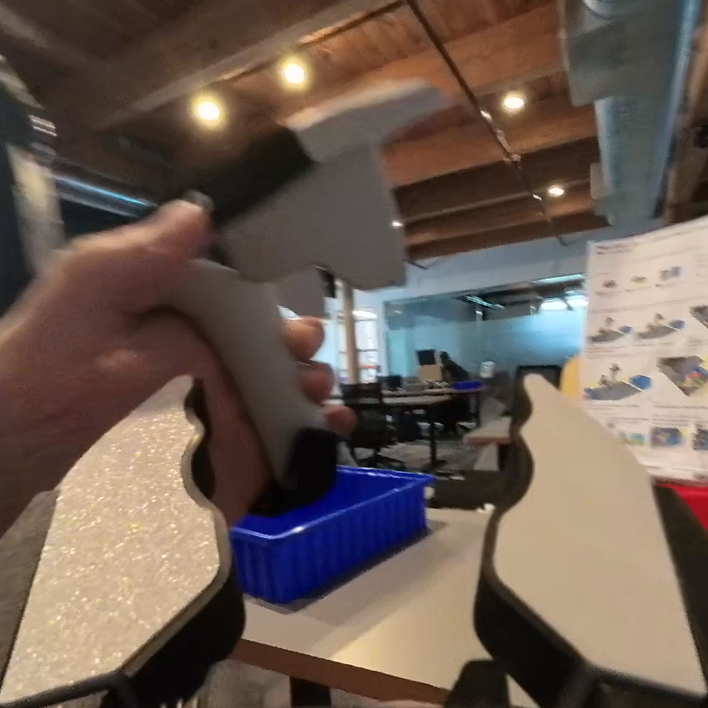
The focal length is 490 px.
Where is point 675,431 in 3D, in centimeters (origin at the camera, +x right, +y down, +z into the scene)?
(54.5, 13.4, 80.3)

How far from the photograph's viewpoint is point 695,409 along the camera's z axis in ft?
2.586

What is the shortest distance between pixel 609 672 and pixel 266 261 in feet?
0.513

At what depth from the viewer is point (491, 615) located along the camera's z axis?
6.9cm

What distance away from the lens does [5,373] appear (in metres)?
0.144

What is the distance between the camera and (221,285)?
17.3 cm

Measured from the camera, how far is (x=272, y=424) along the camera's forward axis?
0.622ft

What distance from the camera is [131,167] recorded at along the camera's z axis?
459.7cm

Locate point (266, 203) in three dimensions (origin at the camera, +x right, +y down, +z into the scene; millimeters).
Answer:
(-28, -49, 170)

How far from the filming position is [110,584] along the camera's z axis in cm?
6.9

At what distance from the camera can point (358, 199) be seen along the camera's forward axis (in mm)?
176

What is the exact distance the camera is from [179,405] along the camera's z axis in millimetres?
110

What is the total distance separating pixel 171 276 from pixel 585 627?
144mm

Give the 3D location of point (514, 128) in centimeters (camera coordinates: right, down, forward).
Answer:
(150.2, -205.8, 475.1)
